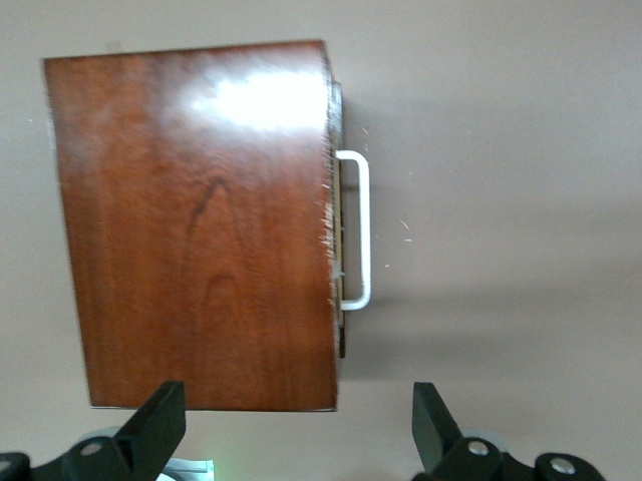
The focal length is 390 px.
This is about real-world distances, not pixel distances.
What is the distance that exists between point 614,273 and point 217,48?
575 millimetres

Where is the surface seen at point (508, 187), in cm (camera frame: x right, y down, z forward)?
(25.2, -7.8, 53.0)

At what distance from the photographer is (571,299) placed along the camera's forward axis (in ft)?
1.791

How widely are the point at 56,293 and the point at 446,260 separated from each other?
0.605 meters

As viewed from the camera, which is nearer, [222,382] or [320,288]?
[320,288]

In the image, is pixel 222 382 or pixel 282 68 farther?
pixel 222 382

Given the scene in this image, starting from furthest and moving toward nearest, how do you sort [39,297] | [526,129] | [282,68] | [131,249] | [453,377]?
[39,297]
[453,377]
[526,129]
[131,249]
[282,68]

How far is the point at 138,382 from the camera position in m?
0.391

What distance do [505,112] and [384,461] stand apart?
54.7 cm

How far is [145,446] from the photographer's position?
0.119 metres

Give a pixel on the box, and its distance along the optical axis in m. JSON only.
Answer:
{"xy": [200, 220], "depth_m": 0.359}

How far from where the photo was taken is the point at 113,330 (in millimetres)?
385

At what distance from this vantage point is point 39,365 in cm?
63.5

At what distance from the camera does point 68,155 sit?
1.183 feet

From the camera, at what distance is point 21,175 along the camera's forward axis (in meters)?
0.588

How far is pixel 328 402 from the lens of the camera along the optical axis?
1.237 ft

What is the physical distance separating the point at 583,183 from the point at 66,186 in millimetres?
615

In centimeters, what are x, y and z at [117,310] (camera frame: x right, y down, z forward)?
(-20.3, 6.4, 38.1)
